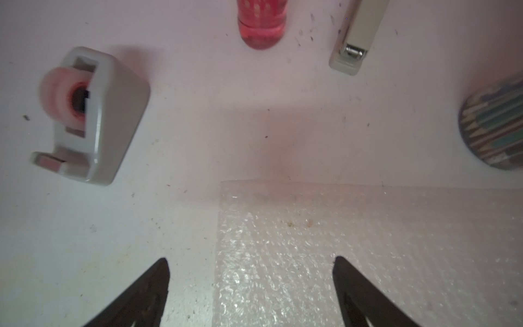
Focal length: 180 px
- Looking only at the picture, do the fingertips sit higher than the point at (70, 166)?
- No.
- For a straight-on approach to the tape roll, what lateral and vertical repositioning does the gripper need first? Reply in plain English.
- Jog 16.7 cm left and 7.4 cm up.
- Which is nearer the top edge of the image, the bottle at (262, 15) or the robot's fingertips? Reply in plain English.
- The bottle at (262, 15) is closer to the top edge than the robot's fingertips.
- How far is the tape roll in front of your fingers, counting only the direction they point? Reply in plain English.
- Approx. 10.7 cm.
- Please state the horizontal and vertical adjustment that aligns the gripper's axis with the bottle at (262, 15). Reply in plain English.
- Jog 0.6 cm right and 12.9 cm up.
